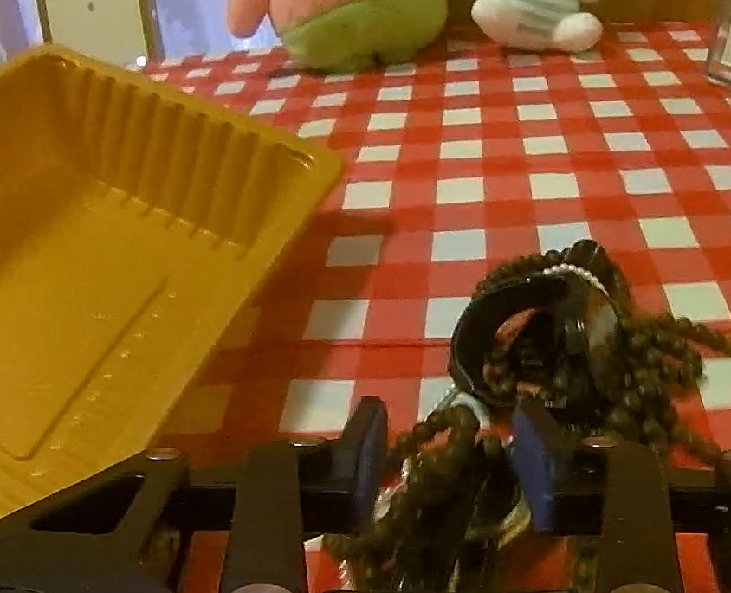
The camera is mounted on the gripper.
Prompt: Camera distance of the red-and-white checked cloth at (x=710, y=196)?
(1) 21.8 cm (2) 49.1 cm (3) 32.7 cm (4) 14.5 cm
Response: 3

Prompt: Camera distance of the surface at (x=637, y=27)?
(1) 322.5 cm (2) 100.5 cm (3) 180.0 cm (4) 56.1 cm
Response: 4

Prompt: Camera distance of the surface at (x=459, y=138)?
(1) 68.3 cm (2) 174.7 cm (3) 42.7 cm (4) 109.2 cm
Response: 3

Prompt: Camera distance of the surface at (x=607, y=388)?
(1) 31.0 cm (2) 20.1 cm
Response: 2

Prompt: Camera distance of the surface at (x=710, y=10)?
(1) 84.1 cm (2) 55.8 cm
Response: 2

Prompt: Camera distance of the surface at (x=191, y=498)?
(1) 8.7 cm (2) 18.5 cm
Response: 1

